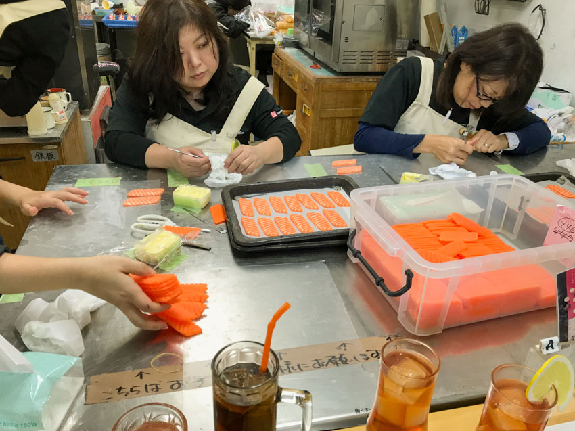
### The scissors at (153, 224) — how long is it?
That's around 0.19 m.

### What depth would a depth sensor at the camera report for the scissors at (153, 224)?
It's 1.47 m away.

